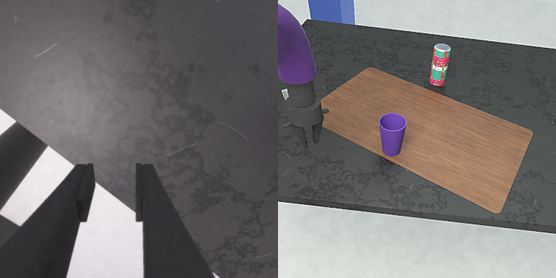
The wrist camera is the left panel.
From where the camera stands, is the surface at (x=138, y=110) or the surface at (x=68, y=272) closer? surface at (x=138, y=110)
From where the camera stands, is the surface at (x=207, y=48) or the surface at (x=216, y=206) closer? surface at (x=207, y=48)
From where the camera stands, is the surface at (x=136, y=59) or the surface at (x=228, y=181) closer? surface at (x=136, y=59)
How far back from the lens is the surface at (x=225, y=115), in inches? 6.9
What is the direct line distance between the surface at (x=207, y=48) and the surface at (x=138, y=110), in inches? 2.5
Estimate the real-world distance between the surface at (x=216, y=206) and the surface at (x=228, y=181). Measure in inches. 1.2
